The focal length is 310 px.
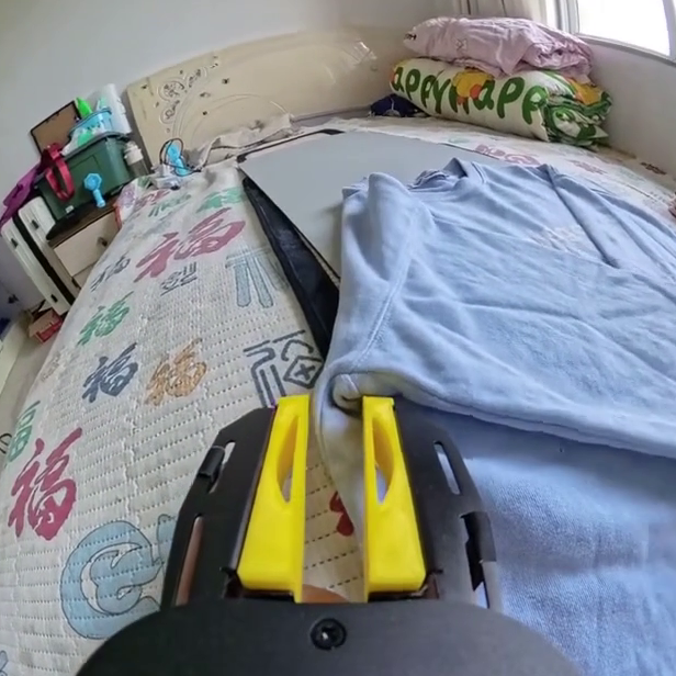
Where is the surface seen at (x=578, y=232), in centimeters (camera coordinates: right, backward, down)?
(34.6, -36.0, -16.9)

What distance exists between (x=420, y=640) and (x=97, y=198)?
7.316 feet

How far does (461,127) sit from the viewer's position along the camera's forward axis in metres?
1.28

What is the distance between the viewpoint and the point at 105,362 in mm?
362

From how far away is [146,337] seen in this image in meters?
0.38

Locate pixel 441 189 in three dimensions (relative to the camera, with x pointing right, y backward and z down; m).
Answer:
(0.177, -0.495, -0.263)

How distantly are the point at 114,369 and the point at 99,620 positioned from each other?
0.990 feet

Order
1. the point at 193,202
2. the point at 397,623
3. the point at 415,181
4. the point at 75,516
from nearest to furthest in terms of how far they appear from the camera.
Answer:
the point at 397,623, the point at 75,516, the point at 415,181, the point at 193,202

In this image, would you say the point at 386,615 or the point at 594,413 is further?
the point at 594,413

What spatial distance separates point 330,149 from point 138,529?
1136 mm

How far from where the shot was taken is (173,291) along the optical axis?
0.45 meters

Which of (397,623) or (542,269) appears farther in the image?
(542,269)

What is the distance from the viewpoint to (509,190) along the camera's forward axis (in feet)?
1.56

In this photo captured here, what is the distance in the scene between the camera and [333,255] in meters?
0.39

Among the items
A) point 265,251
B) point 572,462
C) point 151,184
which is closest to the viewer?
point 572,462

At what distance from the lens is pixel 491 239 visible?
14.22 inches

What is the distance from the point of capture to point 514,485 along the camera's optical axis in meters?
0.15

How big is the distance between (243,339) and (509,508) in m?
0.28

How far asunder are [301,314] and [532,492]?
271 mm

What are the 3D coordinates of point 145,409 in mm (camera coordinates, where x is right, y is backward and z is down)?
(-201, -277, 68)

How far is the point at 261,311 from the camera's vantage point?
0.35 meters

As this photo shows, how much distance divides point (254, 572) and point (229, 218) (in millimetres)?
718

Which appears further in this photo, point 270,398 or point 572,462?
point 270,398
